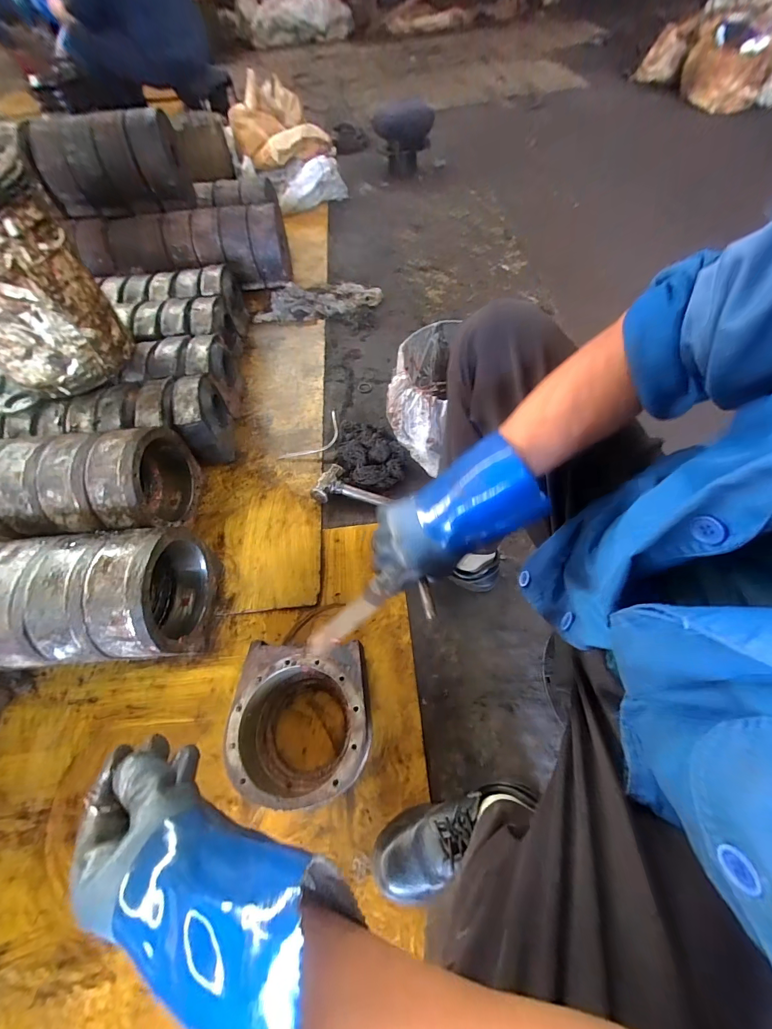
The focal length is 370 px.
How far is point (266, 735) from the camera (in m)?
0.602
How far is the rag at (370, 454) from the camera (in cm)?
98.9
